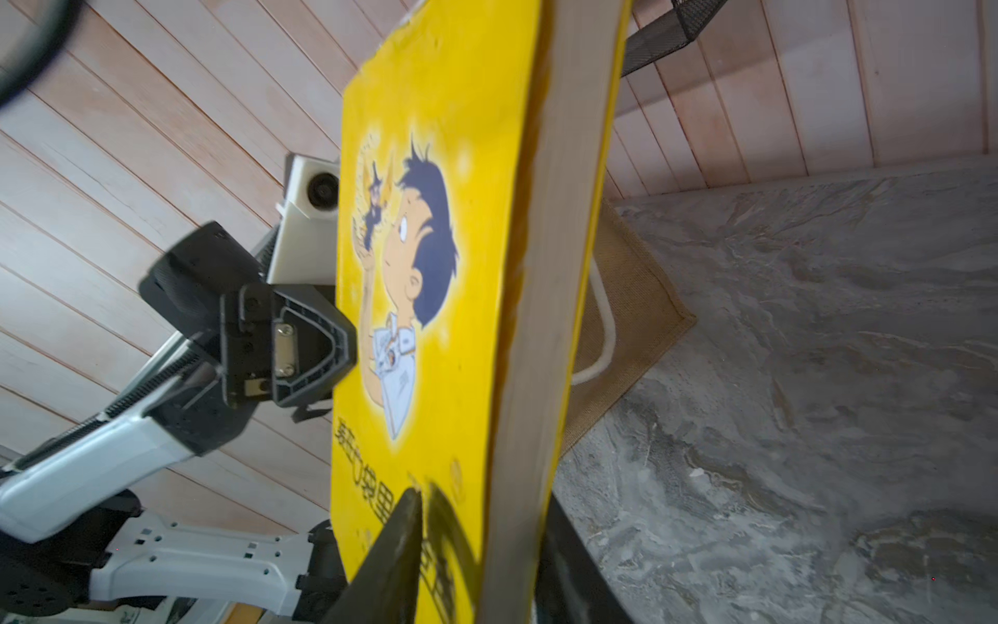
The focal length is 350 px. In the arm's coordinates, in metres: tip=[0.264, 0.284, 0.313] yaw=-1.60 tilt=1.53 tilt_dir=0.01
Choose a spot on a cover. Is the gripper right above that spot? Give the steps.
Cover: at (432, 271)
Going straight down, the gripper lands at: (481, 506)
Error right in the image ≈ 0.022 m (as if seen from straight overhead; perspective puts the point's pixel left of the landing spot)
Error up in the image ≈ 0.034 m
Image right, in the arm's axes = (cos(yaw), sin(yaw)) = (cos(-1.60), sin(-1.60)) = (-0.029, -1.000)
Image up, in the arm's axes = (-sin(yaw), cos(yaw)) = (1.000, -0.029)
Move = error right · image right + error up · image up = 0.022 · (-0.029, -1.000) + 0.034 · (1.000, -0.029) = (0.033, -0.023) m
Goal = tip + move = (0.264, 0.284) + (0.033, -0.023) = (0.297, 0.261) m
Length of the move = √(0.033² + (-0.023)²) = 0.040 m
Lined up (within 0.02 m)? 0.040 ≥ 0.02, so no
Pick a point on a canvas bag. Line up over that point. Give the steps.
Canvas bag: at (632, 323)
Going straight down, the gripper lands at: (481, 506)
Error right in the image ≈ 0.047 m
Error up in the image ≈ 0.304 m
Image right, in the arm's axes = (cos(yaw), sin(yaw)) = (cos(-1.60), sin(-1.60)) = (-0.029, -1.000)
Image up, in the arm's axes = (-sin(yaw), cos(yaw)) = (1.000, -0.029)
Move = error right · image right + error up · image up = 0.047 · (-0.029, -1.000) + 0.304 · (1.000, -0.029) = (0.303, -0.056) m
Goal = tip + move = (0.264, 0.284) + (0.303, -0.056) = (0.567, 0.228) m
Length of the move = √(0.303² + (-0.056)²) = 0.308 m
Lined up before the move (within 0.02 m)? 0.308 ≥ 0.02, so no
